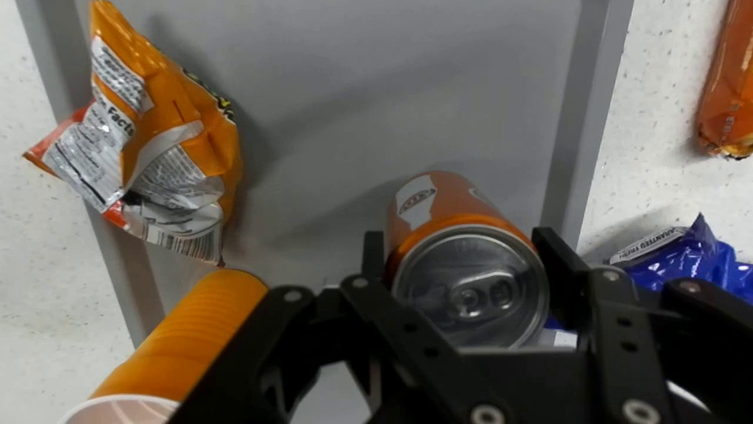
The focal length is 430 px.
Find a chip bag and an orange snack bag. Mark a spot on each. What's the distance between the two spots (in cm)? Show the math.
Chip bag: at (142, 151), depth: about 20.6 cm
Orange snack bag: at (725, 111), depth: about 23.8 cm
Gap in the image plane: about 30.4 cm
Depth gap = 23.8 - 20.6 = 3.2 cm
Straight-line distance = sqrt(gap in the image plane^2 + depth gap^2) = sqrt(30.4^2 + 3.2^2) = 30.6 cm
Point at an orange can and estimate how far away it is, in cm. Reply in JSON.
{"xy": [466, 272], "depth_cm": 14.7}
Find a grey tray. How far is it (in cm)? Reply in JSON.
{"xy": [385, 89], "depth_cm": 24.6}
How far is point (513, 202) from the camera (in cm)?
27.7
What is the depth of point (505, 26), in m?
0.231
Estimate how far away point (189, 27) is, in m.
0.233
